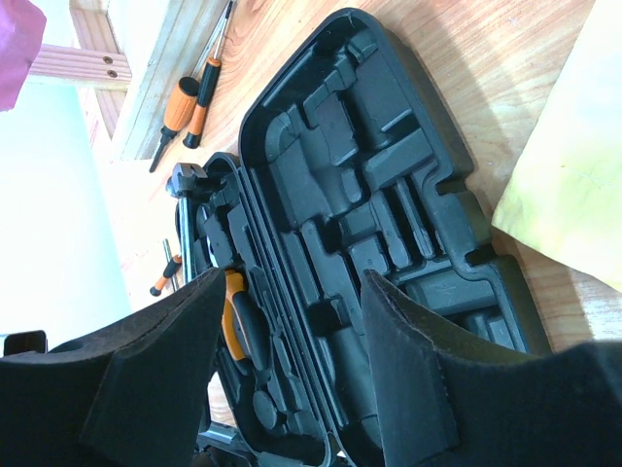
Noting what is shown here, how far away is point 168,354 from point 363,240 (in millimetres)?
139

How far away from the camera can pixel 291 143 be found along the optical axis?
27.2cm

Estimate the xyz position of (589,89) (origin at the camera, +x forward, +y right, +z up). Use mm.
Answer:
(139, 104, 53)

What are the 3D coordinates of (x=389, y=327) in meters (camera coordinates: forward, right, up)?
(0.102, 0.022, -0.026)

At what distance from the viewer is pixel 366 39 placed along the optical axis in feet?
0.670

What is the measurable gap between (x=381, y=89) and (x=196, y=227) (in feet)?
0.891

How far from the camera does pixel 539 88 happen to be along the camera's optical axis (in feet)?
0.522

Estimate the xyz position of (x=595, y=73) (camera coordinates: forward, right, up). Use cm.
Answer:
(13.7, 10.5, 5.8)

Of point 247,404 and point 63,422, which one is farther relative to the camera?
point 247,404

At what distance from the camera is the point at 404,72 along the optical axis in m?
0.169

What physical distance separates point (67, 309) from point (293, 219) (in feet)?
1.985

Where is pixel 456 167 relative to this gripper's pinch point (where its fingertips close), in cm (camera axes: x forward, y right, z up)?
(1.0, 6.9, 4.6)

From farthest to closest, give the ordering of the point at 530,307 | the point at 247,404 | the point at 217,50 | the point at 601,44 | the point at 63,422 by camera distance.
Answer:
1. the point at 247,404
2. the point at 217,50
3. the point at 530,307
4. the point at 601,44
5. the point at 63,422

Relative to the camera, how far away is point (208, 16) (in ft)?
1.022

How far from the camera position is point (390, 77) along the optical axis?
0.181 metres

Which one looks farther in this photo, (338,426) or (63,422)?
(338,426)

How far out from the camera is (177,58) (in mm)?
343

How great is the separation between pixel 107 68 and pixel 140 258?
0.280 metres

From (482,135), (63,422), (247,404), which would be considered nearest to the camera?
(63,422)

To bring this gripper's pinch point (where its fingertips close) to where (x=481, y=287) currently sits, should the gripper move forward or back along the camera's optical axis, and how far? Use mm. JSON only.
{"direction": "forward", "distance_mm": 28}

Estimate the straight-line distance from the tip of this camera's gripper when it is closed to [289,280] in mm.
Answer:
116

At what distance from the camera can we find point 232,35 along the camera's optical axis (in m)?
0.321

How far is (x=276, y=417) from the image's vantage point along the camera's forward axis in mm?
331

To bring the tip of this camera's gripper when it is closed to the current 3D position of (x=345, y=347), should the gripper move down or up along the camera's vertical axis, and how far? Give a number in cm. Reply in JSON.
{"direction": "down", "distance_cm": 5.8}

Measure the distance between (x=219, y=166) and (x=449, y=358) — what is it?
288mm

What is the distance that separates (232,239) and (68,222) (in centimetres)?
54.5
